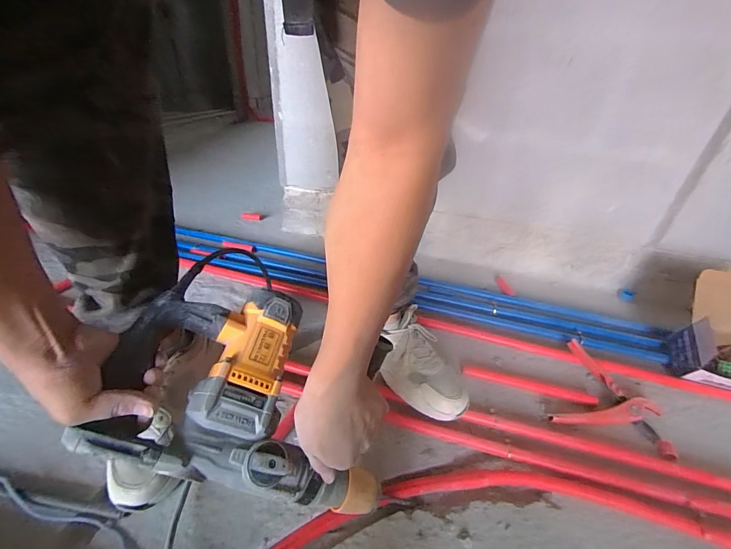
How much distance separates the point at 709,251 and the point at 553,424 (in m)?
0.647

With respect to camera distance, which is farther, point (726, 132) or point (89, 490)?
point (726, 132)

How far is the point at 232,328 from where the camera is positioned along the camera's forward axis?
427mm

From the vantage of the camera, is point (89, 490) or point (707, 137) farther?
point (707, 137)

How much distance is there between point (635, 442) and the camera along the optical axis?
0.566 meters

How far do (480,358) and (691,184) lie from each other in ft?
2.006

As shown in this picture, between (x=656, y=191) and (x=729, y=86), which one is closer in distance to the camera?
(x=729, y=86)

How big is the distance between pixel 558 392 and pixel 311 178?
2.576 ft

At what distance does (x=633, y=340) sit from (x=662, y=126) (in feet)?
1.504

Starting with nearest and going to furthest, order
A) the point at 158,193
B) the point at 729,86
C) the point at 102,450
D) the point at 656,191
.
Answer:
the point at 102,450 < the point at 158,193 < the point at 729,86 < the point at 656,191

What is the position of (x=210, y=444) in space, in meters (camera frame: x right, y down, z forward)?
(-0.166, 0.183, 0.363)

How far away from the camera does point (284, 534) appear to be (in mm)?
437

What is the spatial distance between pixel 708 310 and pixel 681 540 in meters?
0.420

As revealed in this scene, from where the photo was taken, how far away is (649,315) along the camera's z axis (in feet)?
2.930

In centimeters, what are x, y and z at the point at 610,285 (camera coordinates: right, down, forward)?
(66.4, 3.1, 91.4)

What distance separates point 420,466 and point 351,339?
33.0 cm

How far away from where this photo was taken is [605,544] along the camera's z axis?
45.1 cm

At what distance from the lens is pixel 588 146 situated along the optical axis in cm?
75.9

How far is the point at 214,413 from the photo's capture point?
1.220 feet

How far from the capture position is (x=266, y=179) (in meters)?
1.368

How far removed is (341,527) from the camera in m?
0.457

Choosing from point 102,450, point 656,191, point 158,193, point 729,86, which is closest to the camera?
point 102,450

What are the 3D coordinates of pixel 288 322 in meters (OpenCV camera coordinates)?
(-0.104, 0.065, 0.459)
